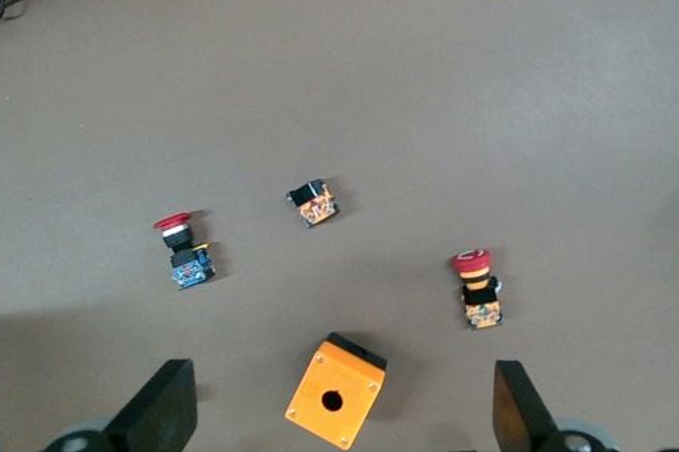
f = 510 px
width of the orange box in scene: 72 millimeters
